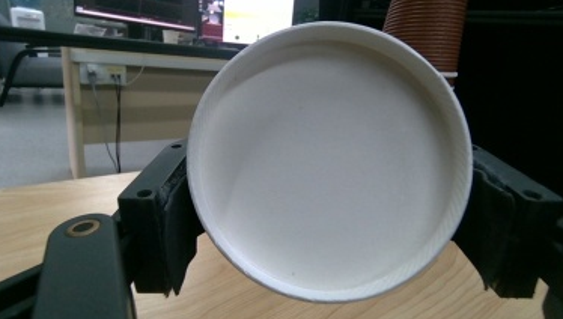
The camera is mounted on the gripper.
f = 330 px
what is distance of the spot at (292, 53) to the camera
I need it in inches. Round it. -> Its depth is about 4 inches.
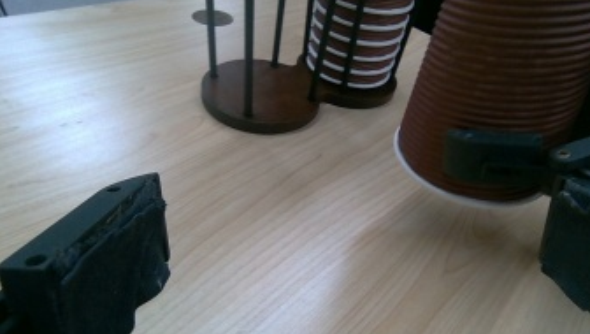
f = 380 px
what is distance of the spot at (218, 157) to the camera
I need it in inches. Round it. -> Its depth is about 11 inches.
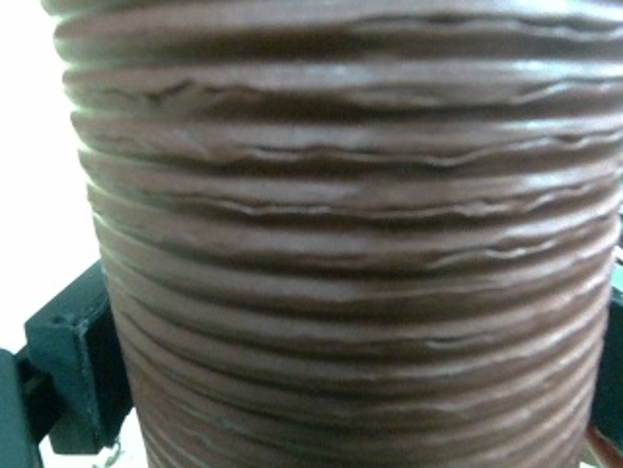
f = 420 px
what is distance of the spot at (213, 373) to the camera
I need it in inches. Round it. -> Its depth is about 2 inches.
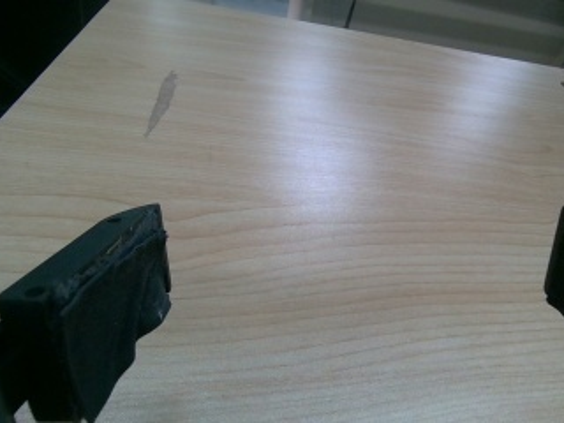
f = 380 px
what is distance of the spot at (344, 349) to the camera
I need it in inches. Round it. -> Its depth is about 5 inches.
